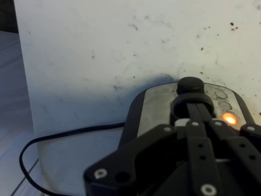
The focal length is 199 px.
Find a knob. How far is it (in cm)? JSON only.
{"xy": [190, 85], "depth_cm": 20.5}
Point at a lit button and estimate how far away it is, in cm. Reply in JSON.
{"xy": [230, 118], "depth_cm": 18.7}
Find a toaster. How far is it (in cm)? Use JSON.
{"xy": [157, 106], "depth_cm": 20.2}
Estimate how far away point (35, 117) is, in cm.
30.0
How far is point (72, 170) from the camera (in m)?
0.358
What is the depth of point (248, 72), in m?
0.246
